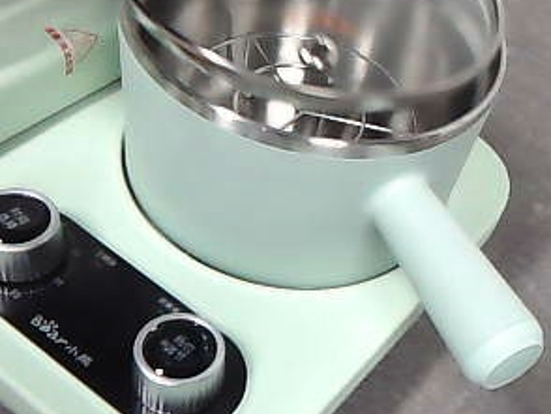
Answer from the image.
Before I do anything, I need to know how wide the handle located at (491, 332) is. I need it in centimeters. Around 2.7 centimeters, I'd say.
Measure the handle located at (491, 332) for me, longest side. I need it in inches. Around 3.4 inches long.
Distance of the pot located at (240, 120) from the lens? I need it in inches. I'd say 11.7 inches.
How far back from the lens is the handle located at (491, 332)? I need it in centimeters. It's 28.4 centimeters away.
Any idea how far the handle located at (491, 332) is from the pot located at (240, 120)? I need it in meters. ~0.115 meters
